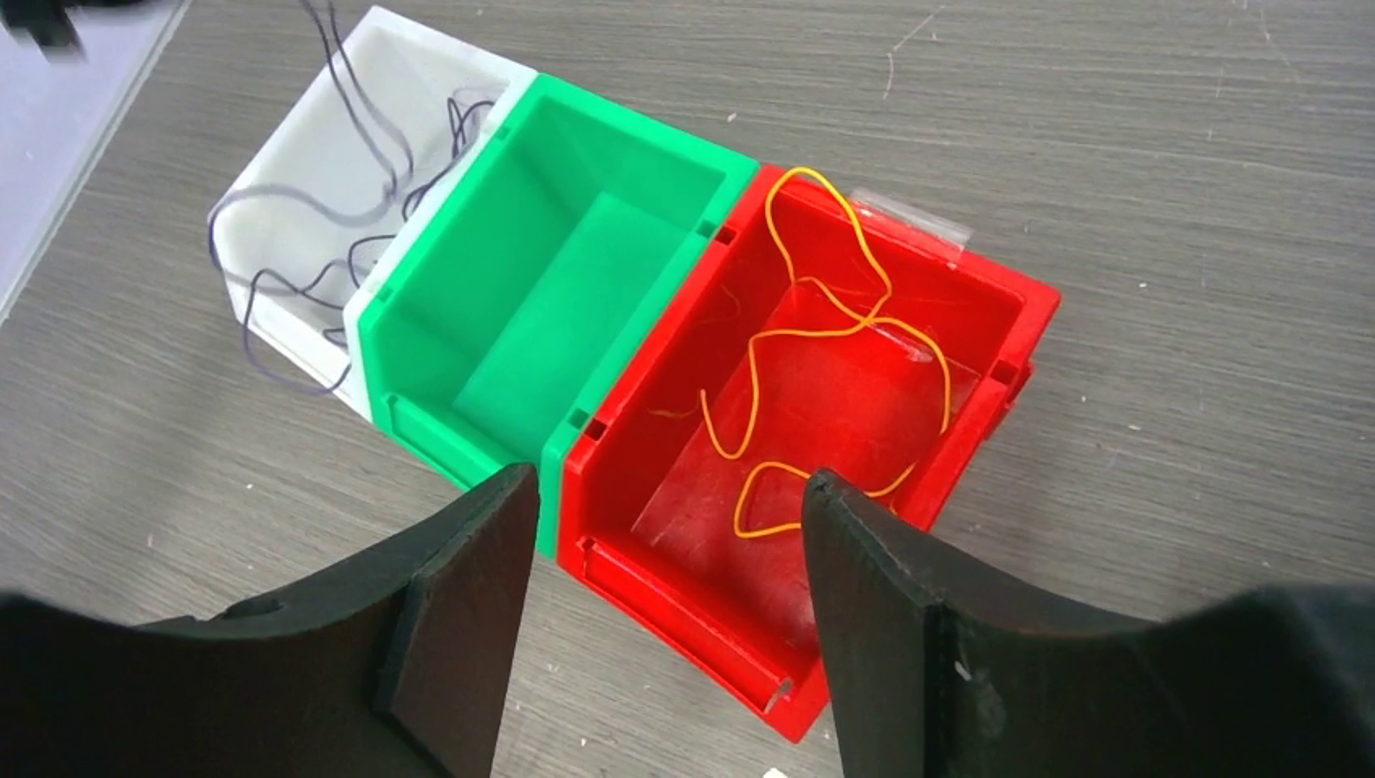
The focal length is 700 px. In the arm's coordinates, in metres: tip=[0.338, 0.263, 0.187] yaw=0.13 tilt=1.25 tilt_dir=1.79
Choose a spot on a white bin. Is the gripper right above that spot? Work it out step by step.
White bin: at (417, 68)
Where the gripper would land: (773, 575)
Gap right in the image ≈ -0.173 m
Gap up in the image ≈ 0.270 m
Image right, in the arm's axes = (cos(yaw), sin(yaw)) = (cos(0.13), sin(0.13)) = (0.992, 0.130)
Image up, in the arm's axes = (-sin(yaw), cos(yaw)) = (-0.130, 0.992)
Move = gap right · image right + gap up · image up = -0.173 · (0.992, 0.130) + 0.270 · (-0.130, 0.992) = (-0.207, 0.245) m
Goal = tip + move = (0.338, 0.263) + (-0.207, 0.245) = (0.131, 0.508) m
Length of the move = √((-0.207)² + 0.245²) = 0.321 m
Lined up (within 0.02 m)? 0.321 ≥ 0.02, so no
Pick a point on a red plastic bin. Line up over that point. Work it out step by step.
Red plastic bin: at (732, 600)
Where the gripper would land: (773, 575)
Gap right in the image ≈ -0.018 m
Gap up in the image ≈ -0.010 m
Image right, in the arm's axes = (cos(yaw), sin(yaw)) = (cos(0.13), sin(0.13)) = (0.992, 0.130)
Image up, in the arm's axes = (-sin(yaw), cos(yaw)) = (-0.130, 0.992)
Move = gap right · image right + gap up · image up = -0.018 · (0.992, 0.130) + (-0.010) · (-0.130, 0.992) = (-0.017, -0.012) m
Goal = tip + move = (0.338, 0.263) + (-0.017, -0.012) = (0.321, 0.251) m
Length of the move = √((-0.017)² + (-0.012)²) = 0.021 m
Already lined up (within 0.02 m)? 0.021 ≥ 0.02, so no
